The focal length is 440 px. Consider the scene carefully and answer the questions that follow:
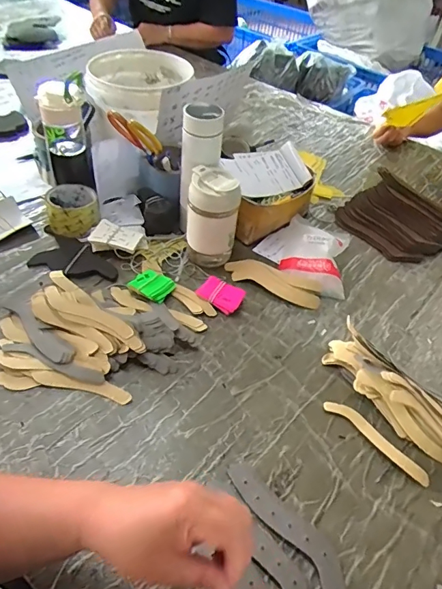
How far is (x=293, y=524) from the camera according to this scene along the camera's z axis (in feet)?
1.553

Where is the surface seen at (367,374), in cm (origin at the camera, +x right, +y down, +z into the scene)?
(19.6, 10.7, 58.6)

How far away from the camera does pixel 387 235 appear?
852 mm

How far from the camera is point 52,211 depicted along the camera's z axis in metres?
0.794

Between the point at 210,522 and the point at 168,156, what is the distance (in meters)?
0.613

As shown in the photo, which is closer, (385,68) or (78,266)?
(78,266)

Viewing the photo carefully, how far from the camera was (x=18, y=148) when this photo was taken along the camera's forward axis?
3.623 ft

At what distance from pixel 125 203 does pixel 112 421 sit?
0.478 metres

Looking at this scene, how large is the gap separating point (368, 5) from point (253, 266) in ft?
7.046

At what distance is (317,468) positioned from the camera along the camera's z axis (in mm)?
527

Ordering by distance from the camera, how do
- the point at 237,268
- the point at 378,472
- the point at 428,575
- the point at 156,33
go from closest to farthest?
the point at 428,575 < the point at 378,472 < the point at 237,268 < the point at 156,33

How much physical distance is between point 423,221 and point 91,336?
0.639 metres

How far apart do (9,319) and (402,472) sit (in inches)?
22.88

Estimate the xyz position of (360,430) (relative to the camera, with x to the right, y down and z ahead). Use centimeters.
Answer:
(17.9, 17.5, 56.3)

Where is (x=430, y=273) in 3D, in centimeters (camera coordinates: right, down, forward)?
(38.1, -3.9, 79.5)

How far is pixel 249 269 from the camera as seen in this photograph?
0.743m

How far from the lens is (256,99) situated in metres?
1.219

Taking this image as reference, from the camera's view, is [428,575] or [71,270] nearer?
[428,575]

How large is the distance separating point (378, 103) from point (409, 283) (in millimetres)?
1019

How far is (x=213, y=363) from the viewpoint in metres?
0.625

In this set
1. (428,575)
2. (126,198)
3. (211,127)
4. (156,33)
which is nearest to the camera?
(428,575)

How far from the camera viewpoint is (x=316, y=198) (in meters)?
0.928

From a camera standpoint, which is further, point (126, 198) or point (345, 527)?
point (126, 198)
